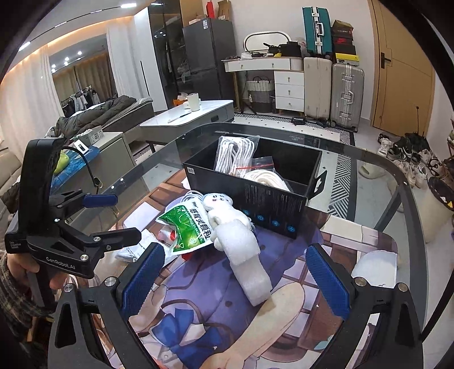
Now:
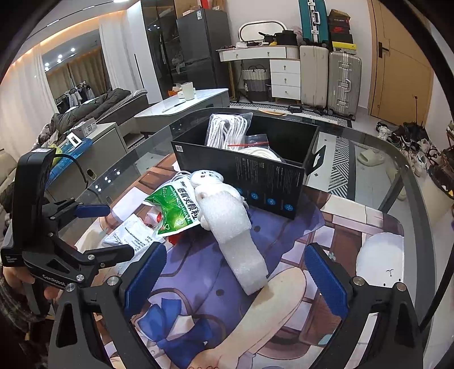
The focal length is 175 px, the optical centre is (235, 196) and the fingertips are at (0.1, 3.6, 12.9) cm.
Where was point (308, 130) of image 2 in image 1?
[311, 154]
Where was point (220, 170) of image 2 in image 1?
[229, 193]
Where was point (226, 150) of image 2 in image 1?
[235, 176]
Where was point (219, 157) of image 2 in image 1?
[229, 181]
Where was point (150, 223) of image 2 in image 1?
[162, 239]
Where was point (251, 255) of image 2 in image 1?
[259, 274]
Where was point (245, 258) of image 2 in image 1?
[254, 276]
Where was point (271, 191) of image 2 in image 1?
[276, 214]
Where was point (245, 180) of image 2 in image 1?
[252, 204]
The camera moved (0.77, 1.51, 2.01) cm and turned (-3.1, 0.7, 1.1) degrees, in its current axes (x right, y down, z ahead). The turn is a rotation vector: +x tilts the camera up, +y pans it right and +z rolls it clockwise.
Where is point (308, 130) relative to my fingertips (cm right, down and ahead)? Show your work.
Match in image 1: (311, 154)
Lens distortion: too large to triangulate
Depth ≈ 22.1 cm
Right of the camera ≈ 10.4 cm
Down from the camera ≈ -9.5 cm
From the fingertips = (right, down, depth) - fingertips = (10.4, -9.5, 22.1) - (0.1, 3.6, 12.9) = (10.3, -13.1, 9.2) cm
Between the fingers? no
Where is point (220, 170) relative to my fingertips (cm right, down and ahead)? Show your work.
Match in image 1: (229, 193)
Lens distortion: small
With the camera's turn undone = (229, 193) rotated by (3.1, -0.7, -1.1) degrees = (227, 184)
Parallax in y = 184 - 170 = 14 px
Pixels from centre = 184 - 196 = -12 px
Depth = (focal length * move down - pixels from centre * move ahead) / parallax = (175 * 1.51 - (-12) * 2.01) / 14 = (264.25 - (-24.12)) / 14 = 288.37 / 14 = 20.6 cm
Right of the camera = (x - centre x) * depth / focal length = (220 - 235) * 20.6 / 175 = -1.8 cm
Down from the camera = (y - centre y) * depth / focal length = (170 - 196) * 20.6 / 175 = -3.1 cm
From the fingertips = (right, down, depth) - fingertips = (-1.8, -3.1, 20.6) - (0.1, 3.6, 12.9) = (-1.9, -6.7, 7.7) cm
Between the fingers? no
